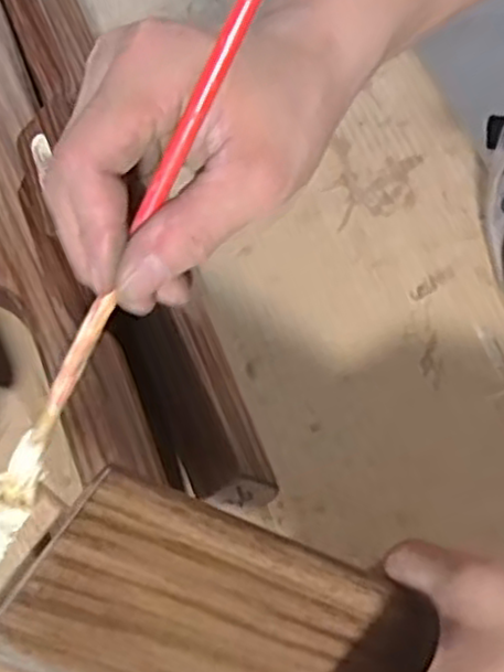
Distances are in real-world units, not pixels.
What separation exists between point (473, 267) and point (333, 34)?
1.031 ft

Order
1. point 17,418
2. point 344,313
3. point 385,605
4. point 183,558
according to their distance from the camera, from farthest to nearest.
point 344,313, point 17,418, point 385,605, point 183,558

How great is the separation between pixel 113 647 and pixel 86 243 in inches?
5.23

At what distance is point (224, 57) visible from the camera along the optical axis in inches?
8.93

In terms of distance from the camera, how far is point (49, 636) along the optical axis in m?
0.266

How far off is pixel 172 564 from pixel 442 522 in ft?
0.779

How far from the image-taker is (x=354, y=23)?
0.924ft

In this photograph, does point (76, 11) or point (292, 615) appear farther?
point (76, 11)

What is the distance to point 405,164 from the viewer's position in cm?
59.0

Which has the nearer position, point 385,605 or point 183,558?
point 183,558

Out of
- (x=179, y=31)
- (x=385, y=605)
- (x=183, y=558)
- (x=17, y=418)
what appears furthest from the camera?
(x=17, y=418)

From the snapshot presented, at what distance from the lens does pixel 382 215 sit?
56.7cm

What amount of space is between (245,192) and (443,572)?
17.0cm

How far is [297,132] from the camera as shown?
0.830 ft

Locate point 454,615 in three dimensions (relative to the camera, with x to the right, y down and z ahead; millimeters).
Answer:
(70, 96, 311)

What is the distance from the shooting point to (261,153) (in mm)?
245

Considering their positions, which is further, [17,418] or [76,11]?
[76,11]

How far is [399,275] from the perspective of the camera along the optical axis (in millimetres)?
553

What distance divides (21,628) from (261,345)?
0.276 meters

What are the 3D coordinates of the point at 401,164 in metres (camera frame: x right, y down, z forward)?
(0.111, -0.129, 0.588)

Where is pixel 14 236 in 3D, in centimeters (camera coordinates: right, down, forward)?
(-15.5, -6.4, 49.2)

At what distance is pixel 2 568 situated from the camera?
279 millimetres

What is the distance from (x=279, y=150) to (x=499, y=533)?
324 mm
